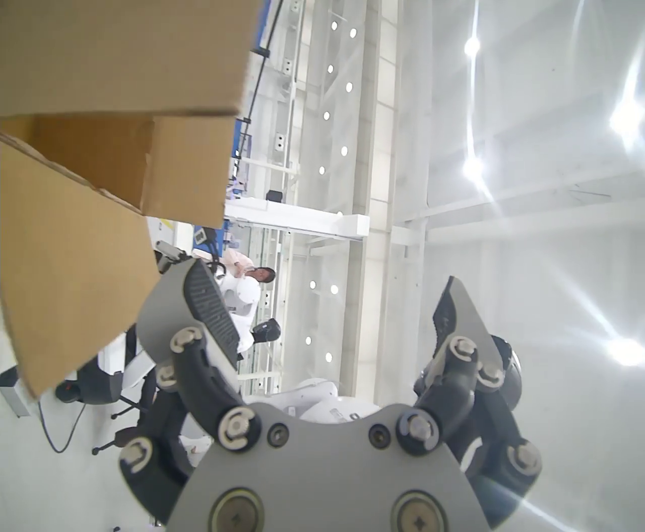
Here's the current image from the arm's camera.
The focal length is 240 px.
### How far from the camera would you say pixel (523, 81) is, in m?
around 3.396 m

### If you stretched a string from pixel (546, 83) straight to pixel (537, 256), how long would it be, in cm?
around 254.1 cm

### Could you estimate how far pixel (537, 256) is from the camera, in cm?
around 345.8 cm

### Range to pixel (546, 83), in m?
around 3.127 m

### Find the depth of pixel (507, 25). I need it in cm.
around 347.0 cm

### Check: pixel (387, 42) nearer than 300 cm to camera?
no

